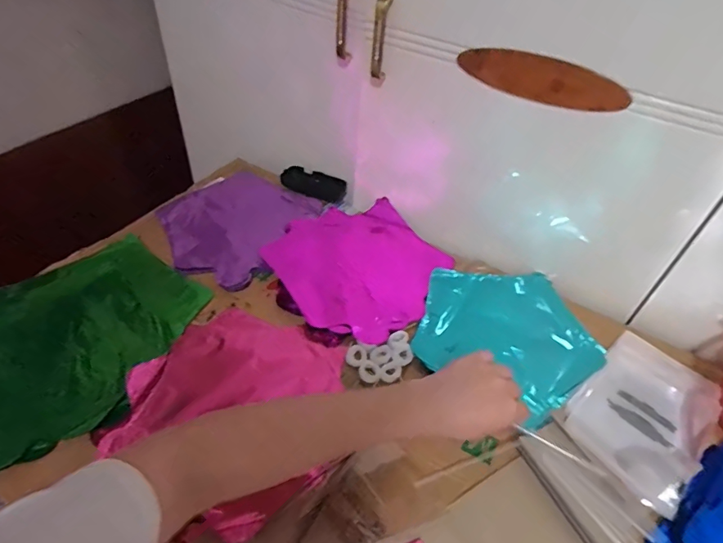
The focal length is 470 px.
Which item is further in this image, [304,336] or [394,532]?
[304,336]

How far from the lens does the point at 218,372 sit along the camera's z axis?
0.54 metres

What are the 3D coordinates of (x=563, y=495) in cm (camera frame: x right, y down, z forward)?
(19.9, 22.1, 46.4)

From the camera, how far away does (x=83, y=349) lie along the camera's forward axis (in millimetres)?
545

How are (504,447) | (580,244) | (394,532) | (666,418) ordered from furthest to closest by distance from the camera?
(580,244) → (666,418) → (504,447) → (394,532)

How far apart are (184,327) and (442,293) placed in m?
0.34

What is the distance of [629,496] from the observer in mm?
475

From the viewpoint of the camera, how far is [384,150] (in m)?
0.71

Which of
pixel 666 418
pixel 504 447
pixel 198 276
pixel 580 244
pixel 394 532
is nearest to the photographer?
pixel 394 532

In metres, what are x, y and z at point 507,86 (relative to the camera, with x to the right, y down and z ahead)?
(0.177, -0.224, 0.570)

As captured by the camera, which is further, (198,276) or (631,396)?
(198,276)

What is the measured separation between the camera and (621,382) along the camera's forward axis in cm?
56.6

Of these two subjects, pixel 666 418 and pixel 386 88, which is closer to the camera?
pixel 666 418

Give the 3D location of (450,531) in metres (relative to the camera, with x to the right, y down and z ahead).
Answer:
(0.083, 0.245, 0.442)

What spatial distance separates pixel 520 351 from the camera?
0.59 meters

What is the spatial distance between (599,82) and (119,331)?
24.49 inches

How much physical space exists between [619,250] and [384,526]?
18.99 inches

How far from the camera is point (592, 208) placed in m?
0.66

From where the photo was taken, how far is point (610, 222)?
0.65 m

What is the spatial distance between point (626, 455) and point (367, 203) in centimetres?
48.9

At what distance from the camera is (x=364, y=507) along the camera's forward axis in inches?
18.01

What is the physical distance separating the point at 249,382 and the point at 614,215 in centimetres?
52.9

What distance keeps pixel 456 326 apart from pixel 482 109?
0.965 feet
